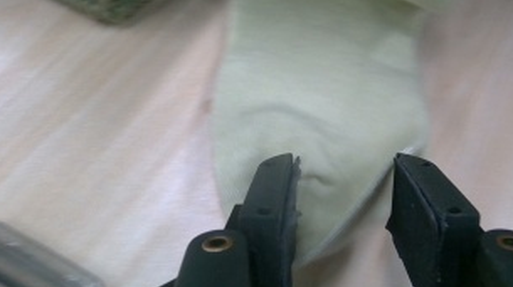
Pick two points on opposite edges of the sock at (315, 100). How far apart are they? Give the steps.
Physical span ≈ 8.0 cm
Edges: (215, 88), (425, 115)
Span in the image = √((425 - 215)² + (115 - 88)²) = 212 px
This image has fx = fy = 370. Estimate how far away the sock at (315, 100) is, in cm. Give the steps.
Depth = focal length × physical span / span in the image = 370 × 8.0 / 212 = 14.0 cm
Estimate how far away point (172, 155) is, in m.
0.12
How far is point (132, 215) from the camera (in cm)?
11.3
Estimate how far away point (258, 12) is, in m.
0.15
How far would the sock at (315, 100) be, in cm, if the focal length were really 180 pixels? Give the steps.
Depth = focal length × physical span / span in the image = 180 × 8.0 / 212 = 6.8 cm
